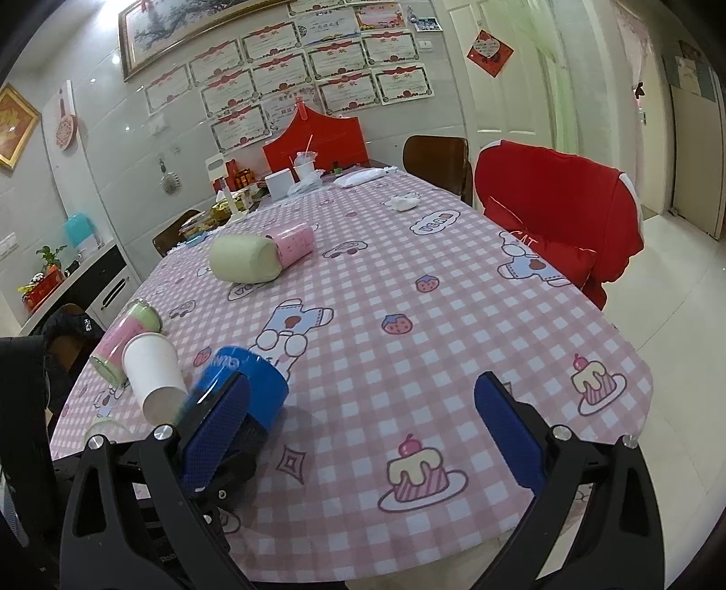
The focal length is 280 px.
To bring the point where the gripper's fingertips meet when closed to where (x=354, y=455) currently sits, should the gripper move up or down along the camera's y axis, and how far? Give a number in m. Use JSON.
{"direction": "down", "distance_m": 0.067}

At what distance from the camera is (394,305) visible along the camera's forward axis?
0.913ft

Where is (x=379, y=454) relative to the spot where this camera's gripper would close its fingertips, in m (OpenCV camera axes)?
(0.010, 0.065, 0.030)

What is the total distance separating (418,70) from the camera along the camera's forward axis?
3.342 ft

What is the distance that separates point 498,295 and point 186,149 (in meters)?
1.45

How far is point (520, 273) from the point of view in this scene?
26.5cm

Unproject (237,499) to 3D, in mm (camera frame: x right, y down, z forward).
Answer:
(-88, 143, 145)

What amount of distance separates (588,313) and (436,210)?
31.4 centimetres

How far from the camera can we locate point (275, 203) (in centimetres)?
80.9

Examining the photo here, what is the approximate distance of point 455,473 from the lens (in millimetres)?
136

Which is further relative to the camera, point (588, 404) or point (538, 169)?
point (538, 169)

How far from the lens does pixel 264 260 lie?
362 millimetres

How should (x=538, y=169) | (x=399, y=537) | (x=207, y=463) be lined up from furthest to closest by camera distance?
(x=538, y=169), (x=399, y=537), (x=207, y=463)

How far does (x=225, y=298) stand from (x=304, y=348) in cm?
20.6

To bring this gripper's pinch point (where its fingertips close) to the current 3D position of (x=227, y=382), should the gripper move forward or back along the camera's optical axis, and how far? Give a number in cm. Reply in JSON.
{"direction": "back", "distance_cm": 3.5}

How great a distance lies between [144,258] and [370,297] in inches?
63.34

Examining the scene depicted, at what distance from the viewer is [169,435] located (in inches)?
2.43

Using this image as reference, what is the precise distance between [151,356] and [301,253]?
256mm

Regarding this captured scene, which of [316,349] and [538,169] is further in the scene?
[538,169]

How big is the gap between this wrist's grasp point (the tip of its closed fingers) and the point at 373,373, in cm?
9.2

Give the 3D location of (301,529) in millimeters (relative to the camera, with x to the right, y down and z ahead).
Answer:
(-36, 142, 125)

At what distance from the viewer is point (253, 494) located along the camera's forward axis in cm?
14.8

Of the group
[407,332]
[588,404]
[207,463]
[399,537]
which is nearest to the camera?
[207,463]

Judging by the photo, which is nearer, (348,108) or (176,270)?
(176,270)

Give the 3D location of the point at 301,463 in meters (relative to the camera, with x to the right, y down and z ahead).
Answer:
(-0.040, 0.114, 0.165)

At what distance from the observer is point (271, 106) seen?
40.28 inches

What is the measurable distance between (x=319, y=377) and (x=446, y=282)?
0.16 metres
